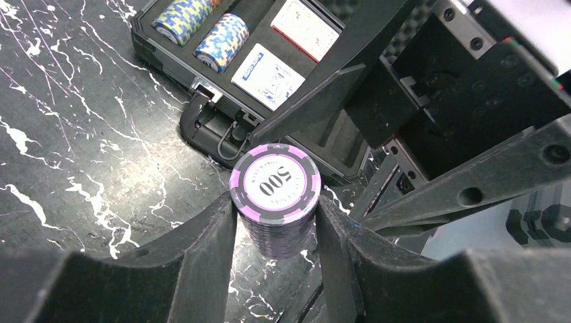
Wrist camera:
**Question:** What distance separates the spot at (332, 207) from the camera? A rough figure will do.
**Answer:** About 5 inches.

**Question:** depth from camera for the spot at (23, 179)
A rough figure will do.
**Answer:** About 11 inches.

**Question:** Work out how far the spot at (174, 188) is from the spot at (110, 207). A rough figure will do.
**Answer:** About 3 inches.

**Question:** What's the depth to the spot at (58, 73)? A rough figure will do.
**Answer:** About 12 inches.

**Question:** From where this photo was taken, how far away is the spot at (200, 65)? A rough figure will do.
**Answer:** About 13 inches.

